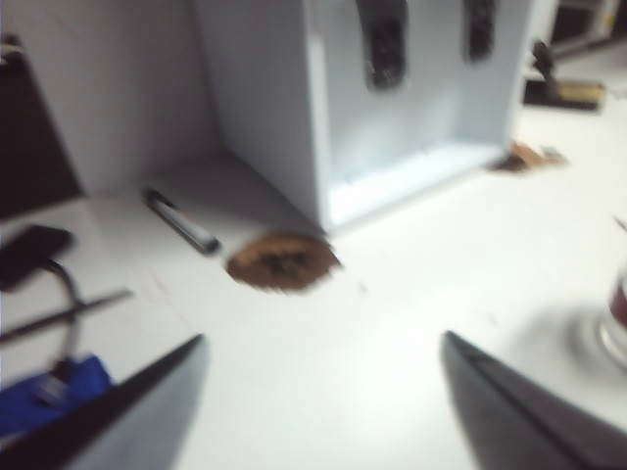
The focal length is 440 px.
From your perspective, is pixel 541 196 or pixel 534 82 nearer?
pixel 541 196

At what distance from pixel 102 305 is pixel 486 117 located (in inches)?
16.66

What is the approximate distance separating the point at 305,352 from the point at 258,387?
41 millimetres

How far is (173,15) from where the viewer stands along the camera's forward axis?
0.492 metres

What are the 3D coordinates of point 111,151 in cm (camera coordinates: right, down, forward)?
(-25.0, -10.1, 53.1)

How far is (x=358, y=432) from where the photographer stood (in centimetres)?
27.6

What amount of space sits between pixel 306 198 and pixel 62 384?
235 millimetres

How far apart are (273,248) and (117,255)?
0.158 metres

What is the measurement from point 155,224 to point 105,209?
79mm

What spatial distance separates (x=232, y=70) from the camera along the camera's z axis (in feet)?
1.433

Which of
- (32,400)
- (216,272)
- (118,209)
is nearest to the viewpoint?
(32,400)

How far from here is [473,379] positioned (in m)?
0.106

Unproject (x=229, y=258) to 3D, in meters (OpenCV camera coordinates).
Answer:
(-0.087, 0.021, 0.418)

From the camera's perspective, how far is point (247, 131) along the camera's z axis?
484 millimetres

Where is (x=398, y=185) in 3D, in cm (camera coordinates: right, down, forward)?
(7.7, -5.1, 45.0)

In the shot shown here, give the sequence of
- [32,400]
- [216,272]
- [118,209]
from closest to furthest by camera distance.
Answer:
[32,400] < [216,272] < [118,209]

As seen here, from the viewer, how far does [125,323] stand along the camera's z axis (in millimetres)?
369

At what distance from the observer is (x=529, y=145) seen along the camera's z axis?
513 millimetres

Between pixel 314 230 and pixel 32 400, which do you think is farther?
pixel 314 230

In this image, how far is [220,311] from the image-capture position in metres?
0.367

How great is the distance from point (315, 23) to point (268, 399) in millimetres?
256

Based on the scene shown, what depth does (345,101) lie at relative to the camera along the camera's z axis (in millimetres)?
392

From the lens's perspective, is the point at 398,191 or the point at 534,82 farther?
the point at 534,82
